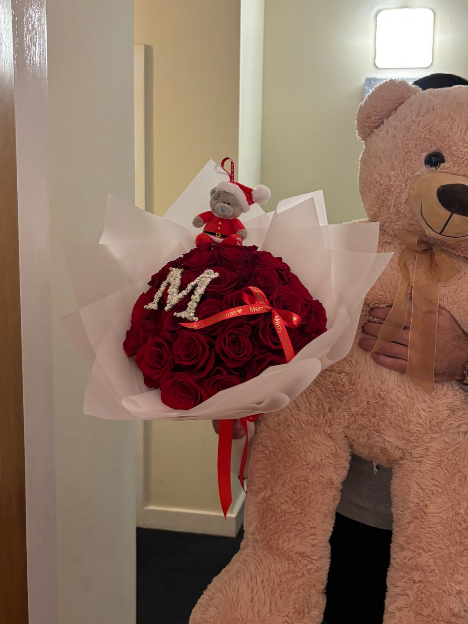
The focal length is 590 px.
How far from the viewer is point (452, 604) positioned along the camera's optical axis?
2.69 ft

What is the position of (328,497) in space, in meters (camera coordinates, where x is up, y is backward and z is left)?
(-0.27, -0.89, -0.14)

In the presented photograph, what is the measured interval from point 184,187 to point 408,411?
1.73 meters

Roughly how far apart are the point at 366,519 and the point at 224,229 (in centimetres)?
63

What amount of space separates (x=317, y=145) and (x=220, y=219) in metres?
2.08

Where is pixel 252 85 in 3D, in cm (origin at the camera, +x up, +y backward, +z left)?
(100, -254, -8)

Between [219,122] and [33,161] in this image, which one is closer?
[33,161]

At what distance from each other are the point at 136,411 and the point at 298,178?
7.56 feet

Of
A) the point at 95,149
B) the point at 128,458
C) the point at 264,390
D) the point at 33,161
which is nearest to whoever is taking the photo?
the point at 264,390

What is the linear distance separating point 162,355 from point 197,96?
1.87 meters

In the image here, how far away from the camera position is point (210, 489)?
8.68 ft

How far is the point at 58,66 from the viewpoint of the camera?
3.26ft

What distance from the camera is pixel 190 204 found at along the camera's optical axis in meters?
0.93

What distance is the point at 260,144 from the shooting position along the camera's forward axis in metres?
2.80

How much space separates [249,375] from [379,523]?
1.89 ft

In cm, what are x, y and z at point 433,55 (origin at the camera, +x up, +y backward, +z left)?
(115, -254, -90)

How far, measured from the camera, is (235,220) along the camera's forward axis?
0.84 meters

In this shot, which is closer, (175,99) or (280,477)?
(280,477)

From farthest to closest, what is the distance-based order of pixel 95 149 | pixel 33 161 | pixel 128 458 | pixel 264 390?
pixel 128 458
pixel 95 149
pixel 33 161
pixel 264 390

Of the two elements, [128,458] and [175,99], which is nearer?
[128,458]

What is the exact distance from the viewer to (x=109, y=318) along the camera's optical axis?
0.75 m

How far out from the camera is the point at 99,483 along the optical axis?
125 centimetres

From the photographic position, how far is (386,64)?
101 inches
